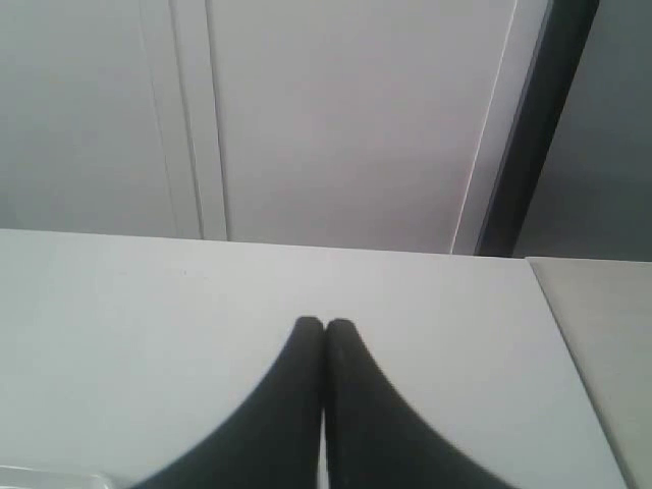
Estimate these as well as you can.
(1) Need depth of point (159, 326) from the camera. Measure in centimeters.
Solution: 56.2 centimeters, roughly.
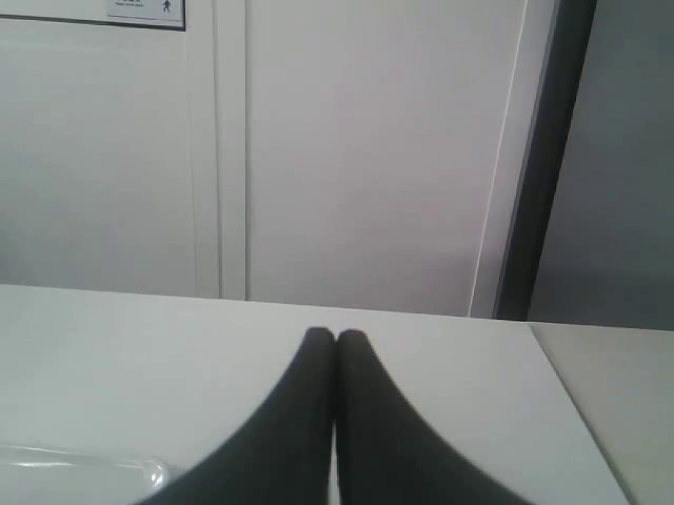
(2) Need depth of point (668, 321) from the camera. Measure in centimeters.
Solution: 99.6 centimeters, roughly.
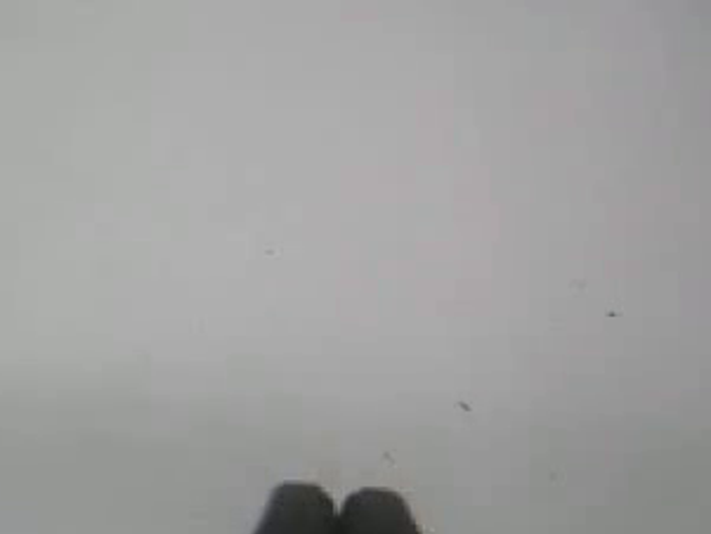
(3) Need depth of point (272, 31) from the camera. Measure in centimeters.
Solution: 59.5 centimeters, roughly.
